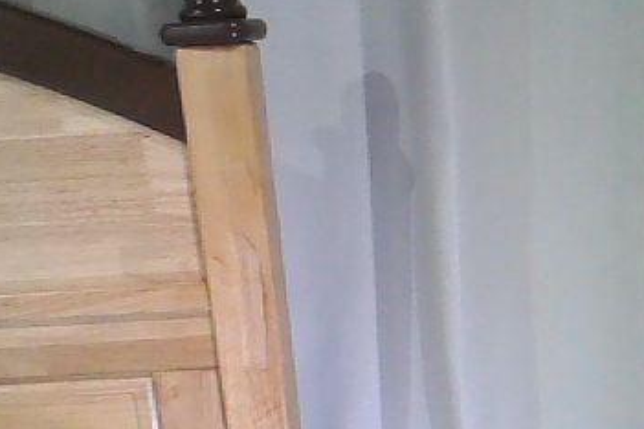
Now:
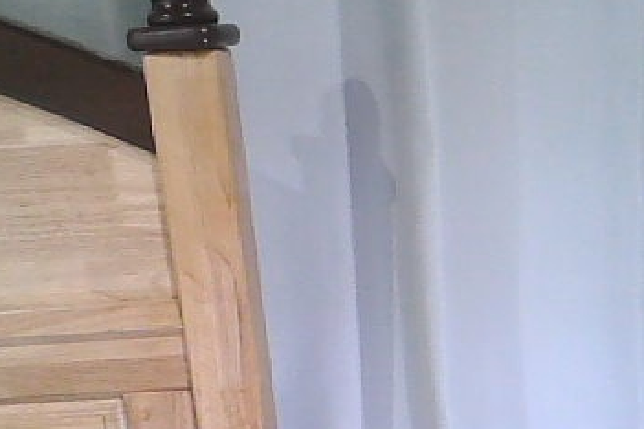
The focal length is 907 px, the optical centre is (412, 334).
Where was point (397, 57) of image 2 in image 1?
[416, 53]
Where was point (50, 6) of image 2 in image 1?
[85, 3]
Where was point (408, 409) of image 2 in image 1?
[424, 392]
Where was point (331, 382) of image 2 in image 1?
[350, 366]
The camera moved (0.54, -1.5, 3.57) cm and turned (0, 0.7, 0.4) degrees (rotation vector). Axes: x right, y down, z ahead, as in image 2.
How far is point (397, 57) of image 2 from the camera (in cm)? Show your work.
Same point in image 1: (416, 53)
Lens distortion: small
Corrected for the turn = (416, 53) rotated by (0, -0.7, -0.4) degrees = (403, 53)
Disparity in x = 403 - 397 = 6 px, too small to triangulate
Depth ≈ 86.3 cm
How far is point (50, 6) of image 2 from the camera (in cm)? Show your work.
Same point in image 1: (85, 3)
Lens distortion: small
Corrected for the turn = (85, 3) rotated by (0, -0.7, -0.4) degrees = (70, 4)
Disparity in x = 70 - 50 = 20 px
Pixels from centre = 70 - 412 = -342 px
Depth = (focal length * move right - pixels from centre * move ahead) / disparity = (907 * 0.54 - (-342) * 3.57) / 20 = (489.78 - (-1220.94)) / 20 = 1710.72 / 20 = 85.5 cm
